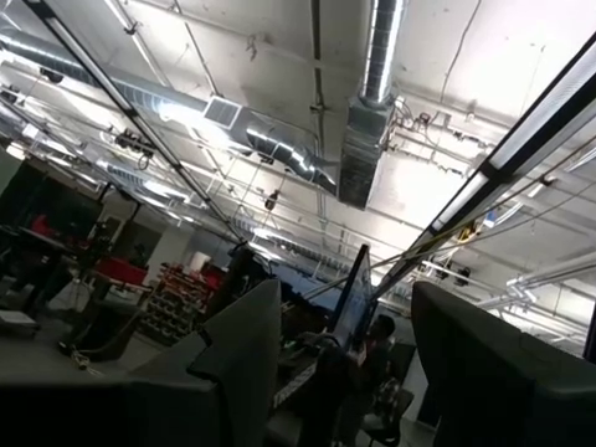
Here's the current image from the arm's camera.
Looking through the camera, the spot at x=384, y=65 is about 2.22 m away.
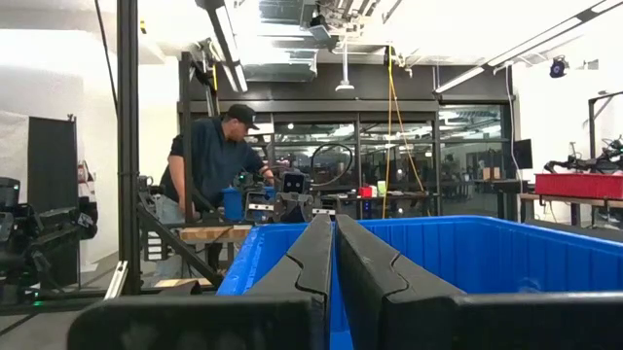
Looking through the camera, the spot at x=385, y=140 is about 5.44 m away.
